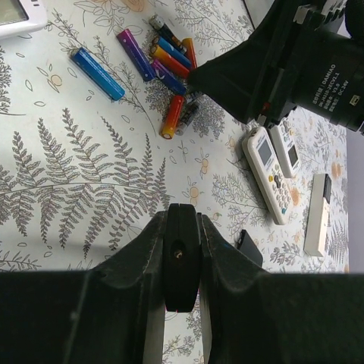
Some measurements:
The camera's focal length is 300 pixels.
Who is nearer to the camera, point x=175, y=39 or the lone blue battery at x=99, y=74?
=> the lone blue battery at x=99, y=74
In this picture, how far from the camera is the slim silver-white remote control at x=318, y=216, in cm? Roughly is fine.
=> 51 cm
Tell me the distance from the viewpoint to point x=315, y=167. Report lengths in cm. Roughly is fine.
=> 57 cm
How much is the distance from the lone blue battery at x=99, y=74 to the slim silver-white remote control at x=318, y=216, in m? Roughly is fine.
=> 0.44 m
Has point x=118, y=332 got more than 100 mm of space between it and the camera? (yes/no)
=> no
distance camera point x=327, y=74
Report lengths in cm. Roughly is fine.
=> 20 cm
